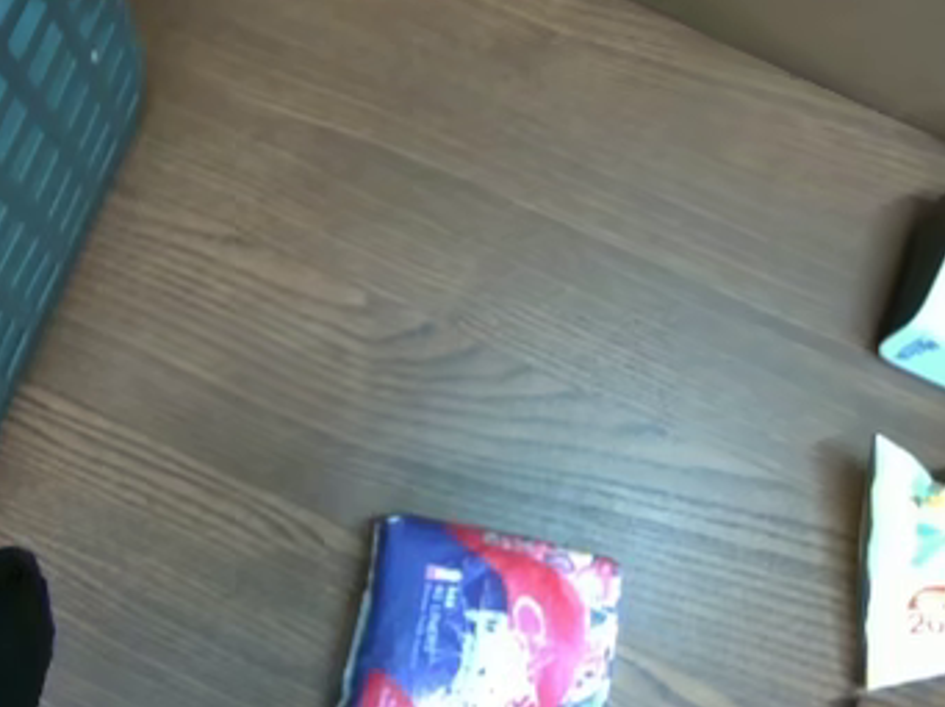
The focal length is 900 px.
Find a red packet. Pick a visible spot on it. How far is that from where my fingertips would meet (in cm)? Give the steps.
Where the fingertips would meet: pixel (495, 601), depth ≈ 9.5 cm
Red packet: pixel (480, 647), depth ≈ 42.0 cm
Ahead = object depth - fingertip depth = 42.0 - 9.5 = 32.5 cm
Right of the fingertips ≈ -1.0 cm
Down from the fingertips ≈ 13.7 cm
Total distance = √(ahead² + right² + down²) = √(32.5² + (-1.0)² + 13.7²) = 35.3 cm
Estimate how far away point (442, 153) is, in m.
0.55
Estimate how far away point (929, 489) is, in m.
0.52
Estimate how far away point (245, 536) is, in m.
0.48
